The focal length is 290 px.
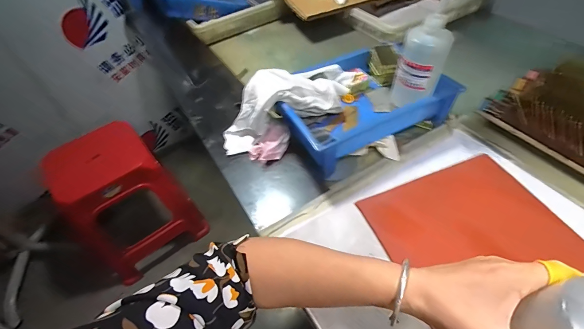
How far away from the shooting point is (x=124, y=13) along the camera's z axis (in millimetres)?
1147

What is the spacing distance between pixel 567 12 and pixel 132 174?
1746 millimetres

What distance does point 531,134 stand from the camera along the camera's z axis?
1.645 ft

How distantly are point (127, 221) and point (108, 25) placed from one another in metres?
0.90

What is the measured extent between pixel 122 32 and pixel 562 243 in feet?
5.23

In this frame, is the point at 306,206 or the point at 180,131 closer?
the point at 306,206

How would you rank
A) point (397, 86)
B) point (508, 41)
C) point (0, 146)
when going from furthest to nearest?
point (0, 146)
point (508, 41)
point (397, 86)

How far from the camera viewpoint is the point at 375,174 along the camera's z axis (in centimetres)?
51.9

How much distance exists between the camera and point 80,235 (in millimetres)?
1411

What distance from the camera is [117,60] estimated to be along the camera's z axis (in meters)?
1.27

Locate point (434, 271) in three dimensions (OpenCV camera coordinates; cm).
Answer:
(11.9, 8.9, 24.5)

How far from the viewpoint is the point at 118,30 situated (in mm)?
1265

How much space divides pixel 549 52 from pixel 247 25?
86.9 centimetres

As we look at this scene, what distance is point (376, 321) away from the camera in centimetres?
35.8

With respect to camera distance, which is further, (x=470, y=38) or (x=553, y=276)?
(x=470, y=38)

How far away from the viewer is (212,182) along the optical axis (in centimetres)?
190.7

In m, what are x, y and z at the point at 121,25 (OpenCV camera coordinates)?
(-0.743, -0.604, 1.276)

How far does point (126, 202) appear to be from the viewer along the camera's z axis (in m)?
1.37

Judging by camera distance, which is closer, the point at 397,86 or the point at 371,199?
the point at 371,199

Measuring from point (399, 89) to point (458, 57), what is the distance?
469mm

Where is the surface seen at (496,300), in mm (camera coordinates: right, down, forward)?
(148, 98, 211)

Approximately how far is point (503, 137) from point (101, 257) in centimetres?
179.7

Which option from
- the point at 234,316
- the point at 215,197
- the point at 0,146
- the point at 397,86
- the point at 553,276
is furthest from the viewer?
the point at 215,197
